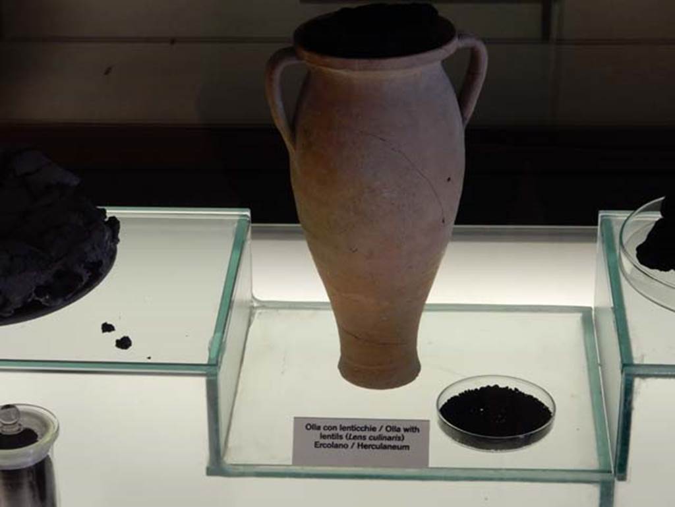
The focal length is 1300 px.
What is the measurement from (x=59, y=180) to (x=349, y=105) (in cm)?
32

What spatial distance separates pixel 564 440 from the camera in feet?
3.59

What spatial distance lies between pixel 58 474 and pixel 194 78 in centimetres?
41

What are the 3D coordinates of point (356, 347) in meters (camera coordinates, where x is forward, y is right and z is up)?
(1.11, 0.02, -0.08)

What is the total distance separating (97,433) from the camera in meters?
1.15

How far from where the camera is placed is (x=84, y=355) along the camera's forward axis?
1.07 m

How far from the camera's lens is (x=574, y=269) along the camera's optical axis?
1.28 metres

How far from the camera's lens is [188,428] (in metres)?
1.12

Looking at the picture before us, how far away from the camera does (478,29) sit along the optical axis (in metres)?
1.24

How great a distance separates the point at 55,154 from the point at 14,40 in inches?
5.0

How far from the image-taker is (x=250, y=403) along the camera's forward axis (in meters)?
1.15

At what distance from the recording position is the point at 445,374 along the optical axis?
116cm

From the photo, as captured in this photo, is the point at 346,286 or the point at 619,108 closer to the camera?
the point at 346,286

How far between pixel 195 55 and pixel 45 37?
0.48 feet

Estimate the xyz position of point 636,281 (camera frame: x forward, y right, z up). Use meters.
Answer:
(1.14, 0.26, -0.02)

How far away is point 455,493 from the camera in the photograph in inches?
44.1

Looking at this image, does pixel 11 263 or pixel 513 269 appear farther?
pixel 513 269

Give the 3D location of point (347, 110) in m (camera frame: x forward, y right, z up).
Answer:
(0.97, 0.01, 0.11)

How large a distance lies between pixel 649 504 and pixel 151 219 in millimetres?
530

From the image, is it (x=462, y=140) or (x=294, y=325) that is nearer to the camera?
(x=462, y=140)

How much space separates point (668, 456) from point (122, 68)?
25.0 inches
